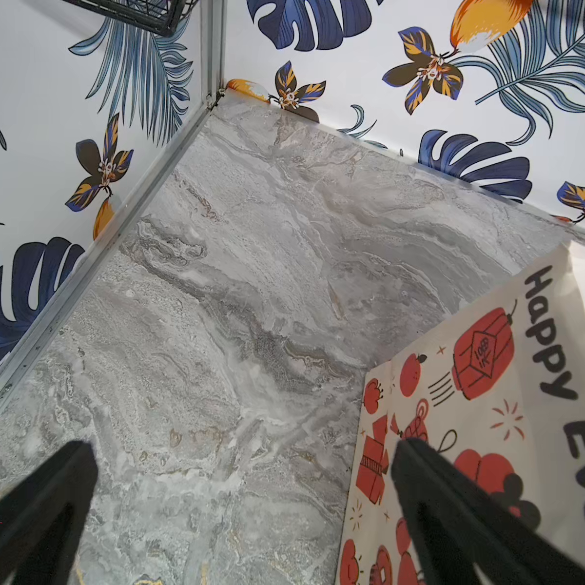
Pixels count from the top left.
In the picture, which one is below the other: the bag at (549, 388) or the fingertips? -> the fingertips
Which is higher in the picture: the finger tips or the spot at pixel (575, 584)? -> the finger tips
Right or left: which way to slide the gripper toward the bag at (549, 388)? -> right
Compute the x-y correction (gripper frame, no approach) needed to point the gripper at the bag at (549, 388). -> 155 mm right, 36 mm down
